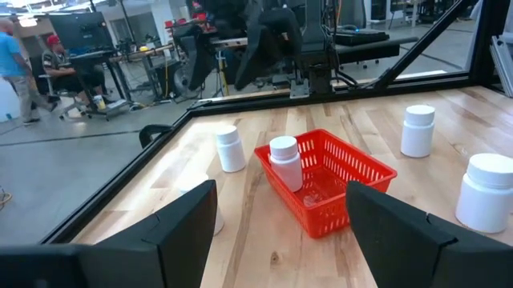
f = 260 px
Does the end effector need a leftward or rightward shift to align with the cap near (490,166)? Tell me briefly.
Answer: Easy: right.
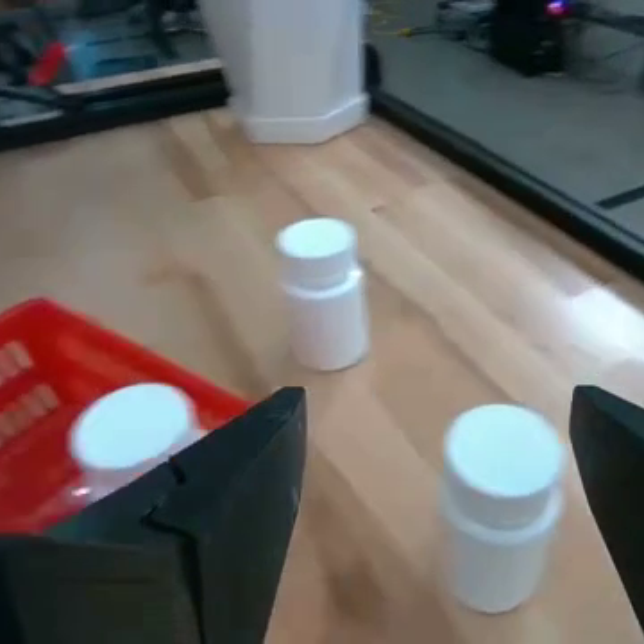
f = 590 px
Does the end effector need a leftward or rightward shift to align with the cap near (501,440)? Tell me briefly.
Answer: Easy: right.
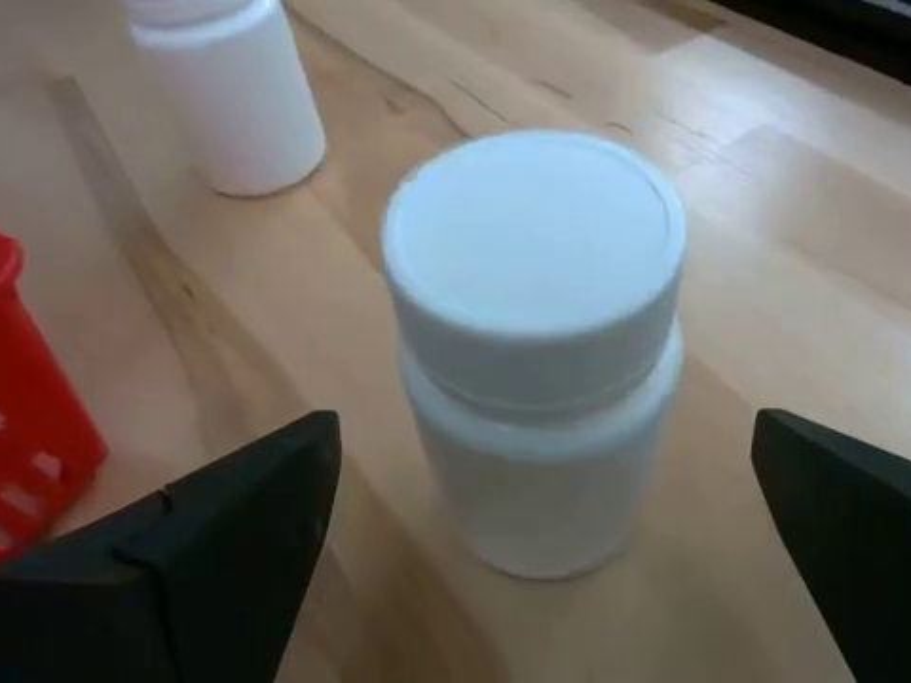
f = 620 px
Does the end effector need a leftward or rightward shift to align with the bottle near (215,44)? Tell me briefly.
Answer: Easy: left.
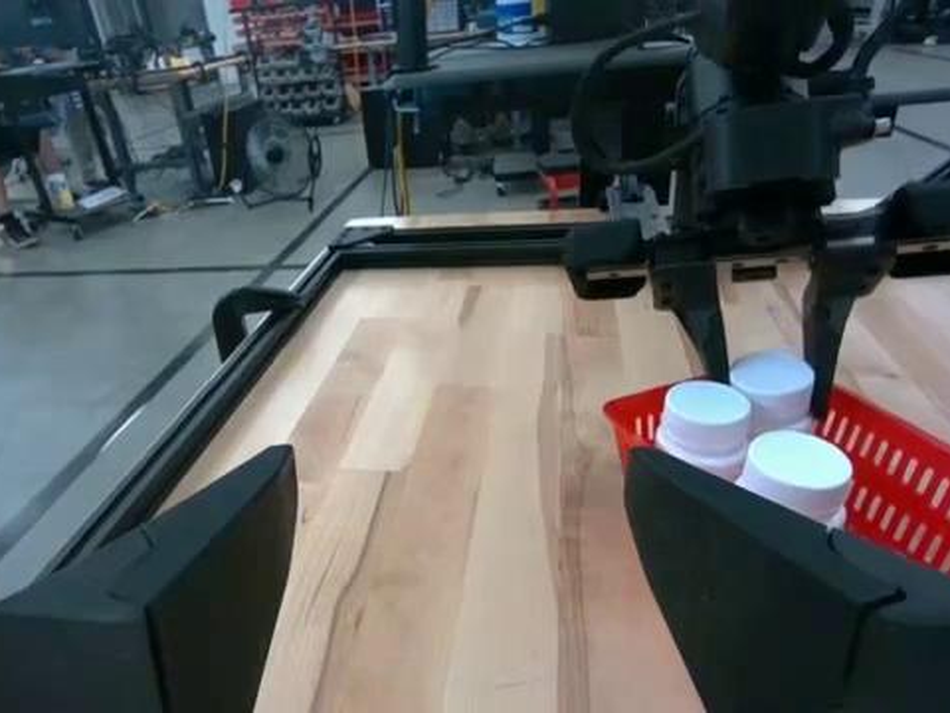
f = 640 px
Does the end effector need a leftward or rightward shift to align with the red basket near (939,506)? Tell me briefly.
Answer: Easy: right.
